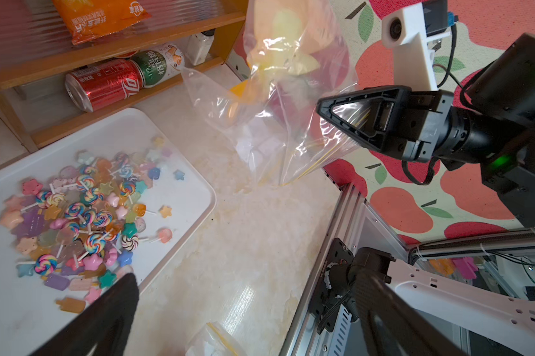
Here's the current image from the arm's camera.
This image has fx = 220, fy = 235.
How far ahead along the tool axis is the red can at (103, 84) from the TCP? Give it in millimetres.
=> around 326 mm
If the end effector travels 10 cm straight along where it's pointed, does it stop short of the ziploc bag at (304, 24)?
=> yes
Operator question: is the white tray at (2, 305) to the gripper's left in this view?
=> yes
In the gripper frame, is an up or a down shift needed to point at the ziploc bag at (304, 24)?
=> up
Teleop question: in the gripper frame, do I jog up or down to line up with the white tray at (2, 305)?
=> down
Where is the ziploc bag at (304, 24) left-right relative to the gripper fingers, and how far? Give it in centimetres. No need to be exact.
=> 5 cm right
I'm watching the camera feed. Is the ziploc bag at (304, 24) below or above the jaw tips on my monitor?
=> above
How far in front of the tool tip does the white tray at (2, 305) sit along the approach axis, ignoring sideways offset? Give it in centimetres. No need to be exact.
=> around 10 cm
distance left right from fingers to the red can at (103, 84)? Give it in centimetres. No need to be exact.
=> 24 cm left
